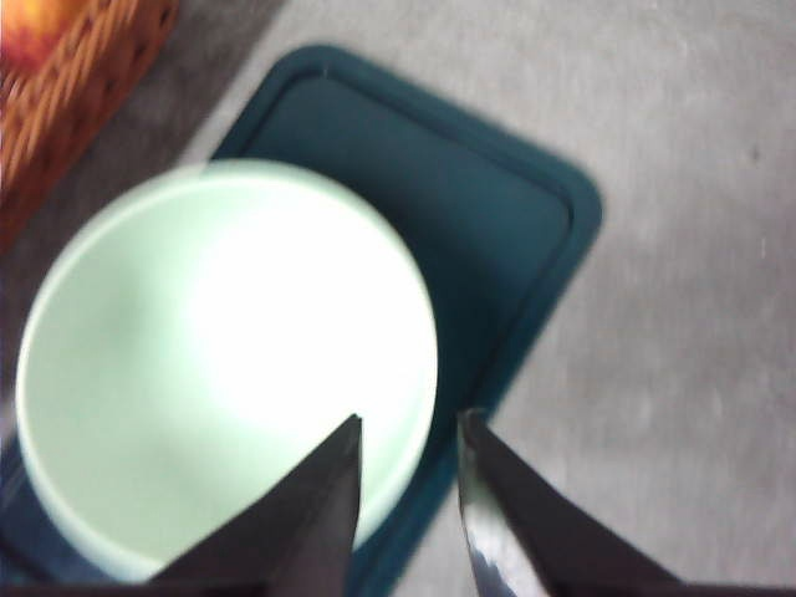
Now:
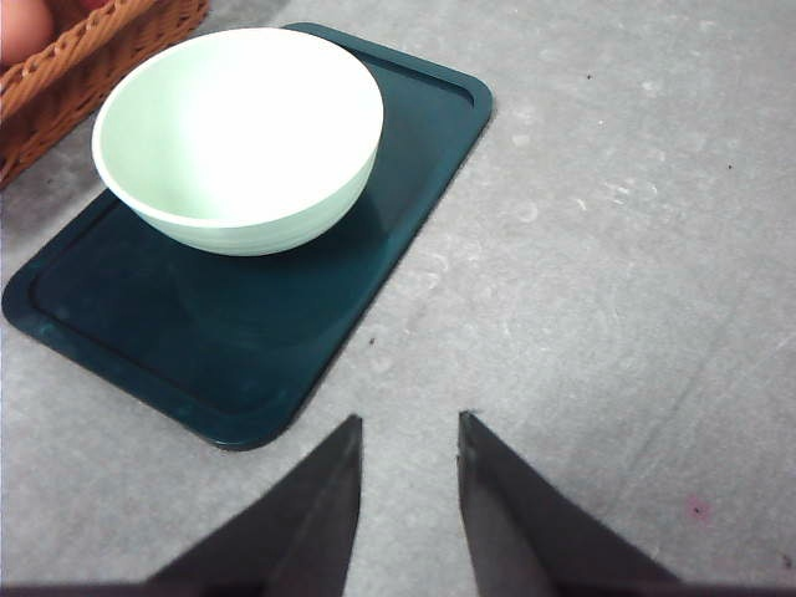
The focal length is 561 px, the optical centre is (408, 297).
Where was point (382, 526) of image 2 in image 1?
out of view
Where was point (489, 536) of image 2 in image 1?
on the gripper
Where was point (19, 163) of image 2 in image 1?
out of view
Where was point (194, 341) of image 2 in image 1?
out of view
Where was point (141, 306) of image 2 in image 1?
hidden
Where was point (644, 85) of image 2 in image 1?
out of view
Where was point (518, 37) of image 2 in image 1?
[651, 66]
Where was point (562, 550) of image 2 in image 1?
on the gripper
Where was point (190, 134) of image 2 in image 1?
[162, 324]
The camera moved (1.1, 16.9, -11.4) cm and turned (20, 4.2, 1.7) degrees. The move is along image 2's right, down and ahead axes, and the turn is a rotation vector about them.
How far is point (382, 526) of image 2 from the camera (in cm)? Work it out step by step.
In image 1: out of view, so can't triangulate
Depth by eye ≈ 23.2 cm
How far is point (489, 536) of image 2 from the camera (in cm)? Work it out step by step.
In image 1: it moves with the camera, so can't triangulate
Depth by eye ≈ 9.2 cm
